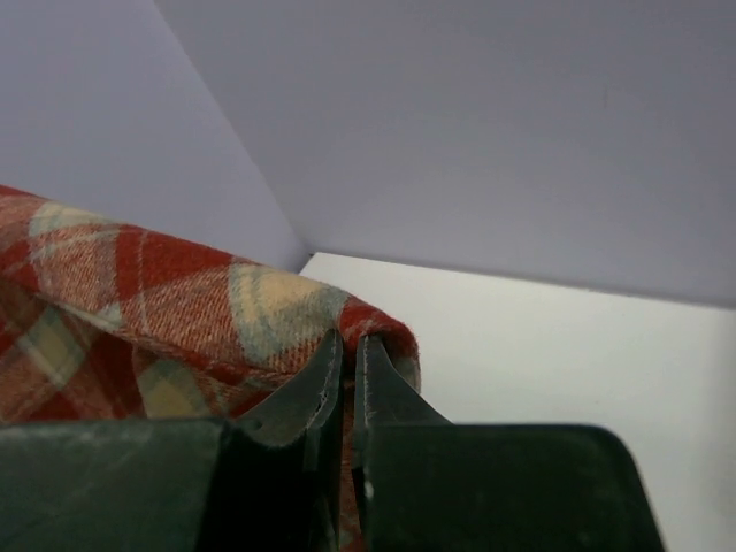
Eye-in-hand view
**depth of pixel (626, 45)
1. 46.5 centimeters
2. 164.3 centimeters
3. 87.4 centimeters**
1

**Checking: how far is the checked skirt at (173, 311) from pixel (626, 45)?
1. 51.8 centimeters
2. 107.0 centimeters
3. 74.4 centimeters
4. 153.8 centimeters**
1

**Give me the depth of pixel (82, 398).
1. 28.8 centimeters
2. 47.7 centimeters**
1

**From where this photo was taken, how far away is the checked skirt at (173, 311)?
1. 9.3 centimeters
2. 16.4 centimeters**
2

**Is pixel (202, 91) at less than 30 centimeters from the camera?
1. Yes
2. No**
2

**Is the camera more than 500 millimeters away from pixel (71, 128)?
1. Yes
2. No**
1

